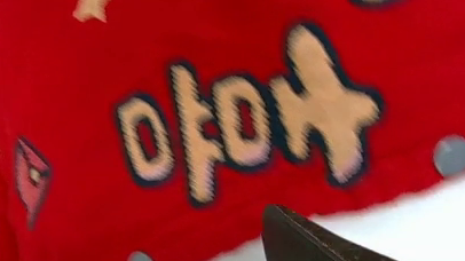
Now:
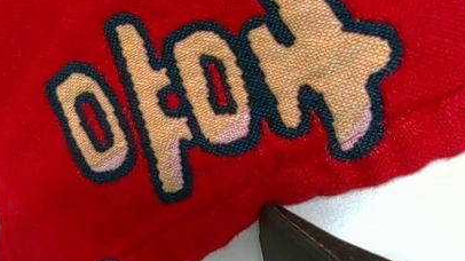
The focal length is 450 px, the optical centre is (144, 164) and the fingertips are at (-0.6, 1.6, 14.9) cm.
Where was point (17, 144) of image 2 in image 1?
[81, 151]
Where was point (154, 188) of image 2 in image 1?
[186, 194]
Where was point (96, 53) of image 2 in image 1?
[156, 87]
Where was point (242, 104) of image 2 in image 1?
[263, 136]
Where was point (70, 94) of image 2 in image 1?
[131, 116]
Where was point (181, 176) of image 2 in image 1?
[208, 187]
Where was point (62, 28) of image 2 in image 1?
[133, 66]
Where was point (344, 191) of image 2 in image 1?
[334, 211]
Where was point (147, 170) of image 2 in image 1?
[183, 179]
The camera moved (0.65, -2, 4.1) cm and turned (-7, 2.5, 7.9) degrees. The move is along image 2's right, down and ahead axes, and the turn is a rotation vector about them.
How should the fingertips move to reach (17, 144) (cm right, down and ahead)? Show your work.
In image 1: (81, 151)
Lens distortion: small
Corrected for the turn = (81, 151) rotated by (7, -2.5, -7.9) degrees = (55, 106)
Parallax in x = 55 - 17 = 38 px
Pixels from centre = 55 - 144 = -89 px
Depth = (focal length * move right - pixels from centre * move ahead) / parallax = (450 * 0.65 - (-89) * 4.1) / 38 = (292.5 - (-364.9)) / 38 = 657.4 / 38 = 17.3 cm
Right of the camera = (x - centre x) * depth / focal length = (17 - 144) * 17.3 / 450 = -4.9 cm
Down from the camera = (y - centre y) * depth / focal length = (144 - 164) * 17.3 / 450 = -0.8 cm
Offset = (right, down, depth) - fingertips = (-4.9, -0.8, 17.3) - (-0.6, 1.6, 14.9) = (-4.3, -2.4, 2.4) cm
Between the fingers? no
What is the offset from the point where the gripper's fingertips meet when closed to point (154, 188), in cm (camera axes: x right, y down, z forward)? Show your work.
In image 1: (186, 194)
Lens distortion: small
Corrected for the turn = (186, 194) rotated by (7, -2.5, -7.9) degrees = (166, 134)
Parallax in y = 134 - 188 = -54 px
Pixels from centre = 134 - 164 = -30 px
Depth = (focal length * move down - pixels from centre * move ahead) / parallax = (450 * (-2) - (-30) * 4.1) / (-54) = (-900 - (-123)) / (-54) = -777 / (-54) = 14.4 cm
Right of the camera = (x - centre x) * depth / focal length = (154 - 144) * 14.4 / 450 = 0.3 cm
Down from the camera = (y - centre y) * depth / focal length = (188 - 164) * 14.4 / 450 = 0.8 cm
Offset = (right, down, depth) - fingertips = (0.3, 0.8, 14.4) - (-0.6, 1.6, 14.9) = (0.9, -0.8, -0.5) cm
Between the fingers? yes
